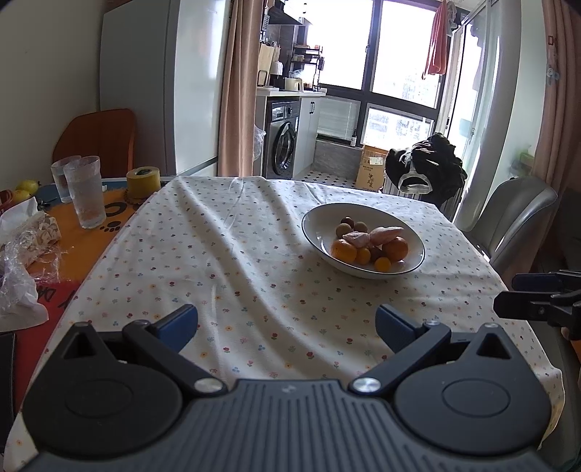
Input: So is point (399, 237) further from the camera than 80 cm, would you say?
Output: No
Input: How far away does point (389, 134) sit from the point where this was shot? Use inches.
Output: About 104.2 in.
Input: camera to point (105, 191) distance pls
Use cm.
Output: Roughly 55.1 cm from the viewpoint.
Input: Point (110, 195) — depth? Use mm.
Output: It's about 536 mm away.
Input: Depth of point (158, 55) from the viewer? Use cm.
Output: 78.3 cm from the camera.
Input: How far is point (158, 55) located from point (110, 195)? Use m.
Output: They're about 0.681 m apart.
